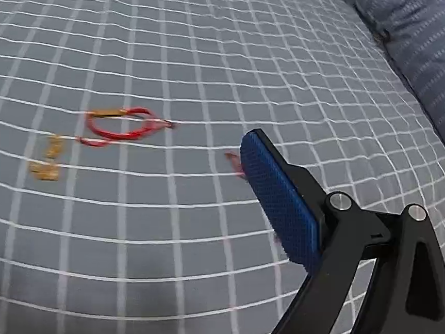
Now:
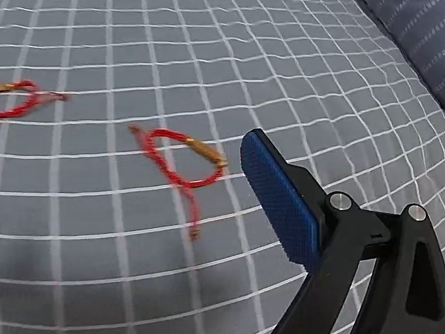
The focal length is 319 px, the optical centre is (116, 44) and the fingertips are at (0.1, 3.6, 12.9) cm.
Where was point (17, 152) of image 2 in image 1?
[137, 170]
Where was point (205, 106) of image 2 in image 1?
[279, 140]
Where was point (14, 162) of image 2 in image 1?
[136, 179]
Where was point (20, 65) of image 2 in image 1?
[128, 93]
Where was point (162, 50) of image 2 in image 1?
[242, 91]
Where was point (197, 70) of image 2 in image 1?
[270, 110]
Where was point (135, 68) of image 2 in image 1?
[224, 105]
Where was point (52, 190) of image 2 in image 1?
[172, 202]
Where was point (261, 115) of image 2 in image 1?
[318, 150]
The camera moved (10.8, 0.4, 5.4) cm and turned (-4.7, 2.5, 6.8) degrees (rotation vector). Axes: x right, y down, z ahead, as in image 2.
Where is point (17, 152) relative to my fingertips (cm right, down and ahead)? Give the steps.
In image 1: (137, 170)
Lens distortion: too large to triangulate
Estimated depth ≈ 25.7 cm
Right of the camera ≈ -8.7 cm
Down from the camera ≈ 9.4 cm
Offset = (right, down, depth) - fingertips = (-8.7, 9.4, 25.7) - (0.1, 3.6, 12.9) = (-8.8, 5.8, 12.8) cm
If I closed now, would that point be between the fingertips? no
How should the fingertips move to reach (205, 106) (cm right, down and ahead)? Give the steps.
In image 1: (279, 140)
Lens distortion: too large to triangulate
Estimated depth ≈ 30.7 cm
Right of the camera ≈ 8.9 cm
Down from the camera ≈ 6.2 cm
Offset = (right, down, depth) - fingertips = (8.9, 6.2, 30.7) - (0.1, 3.6, 12.9) = (8.8, 2.6, 17.8) cm
If I closed now, would that point be between the fingertips? no
